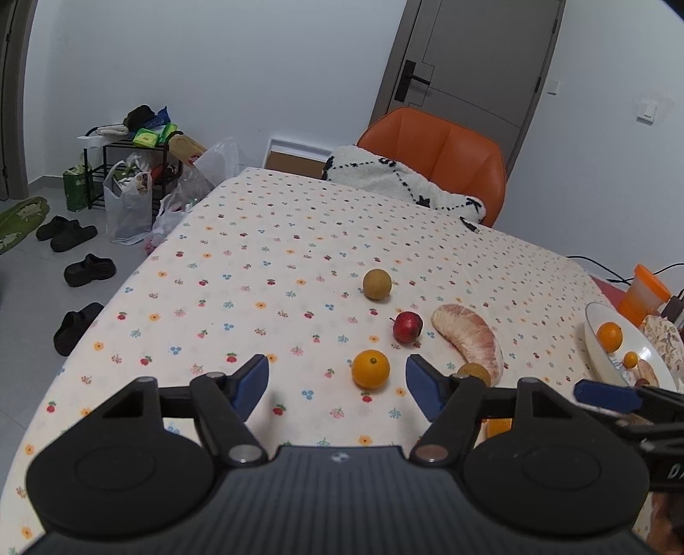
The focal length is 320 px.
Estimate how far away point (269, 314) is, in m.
0.229
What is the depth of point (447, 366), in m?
0.231
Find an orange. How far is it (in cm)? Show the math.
Position in the image: (371, 365)
Edges: (370, 349), (370, 389)
Apparent size = 389 - 349 = 40 px
Actual size ≈ 2.5 cm
Distance = focal length · actual size / apparent size = 320 · 2.5 / 40 = 20.0 cm
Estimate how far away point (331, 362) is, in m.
0.208
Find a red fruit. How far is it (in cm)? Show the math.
Position in the image: (407, 328)
Edges: (403, 343), (411, 312)
Apparent size = √((411 - 403)² + (343 - 312)²) = 32 px
Actual size ≈ 2.4 cm
Distance = focal length · actual size / apparent size = 320 · 2.4 / 32 = 24.0 cm
